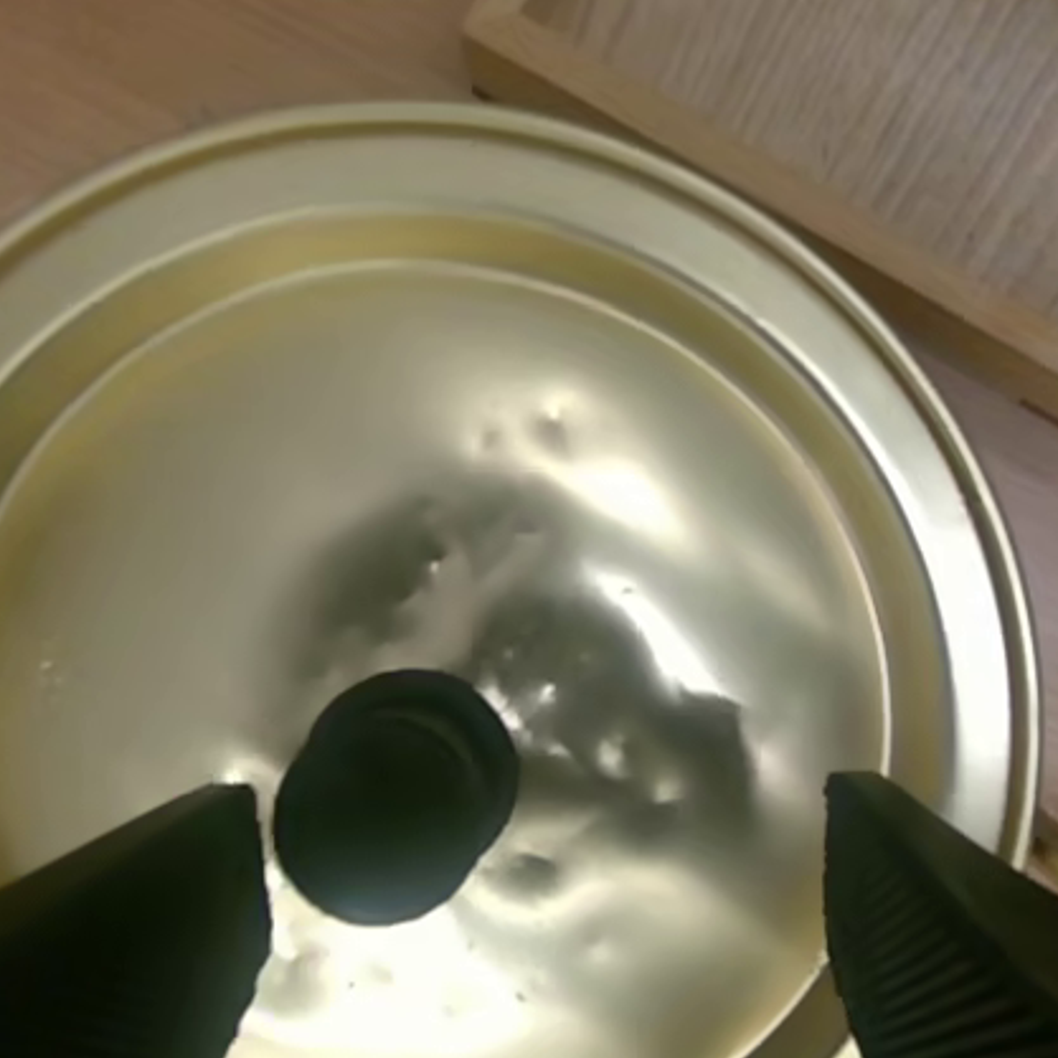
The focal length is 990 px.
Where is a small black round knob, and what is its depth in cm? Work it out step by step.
Position in the image: (394, 797)
Edges: (312, 905), (473, 690)
Apparent span = √((473 - 312)² + (905 - 690)²) = 269 px
Real span ≈ 3.2 cm
Depth = focal length · real span / apparent span = 990 · 3.2 / 269 = 11.8 cm
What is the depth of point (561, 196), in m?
0.127
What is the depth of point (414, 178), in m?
0.125
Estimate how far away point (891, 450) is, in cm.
13.6
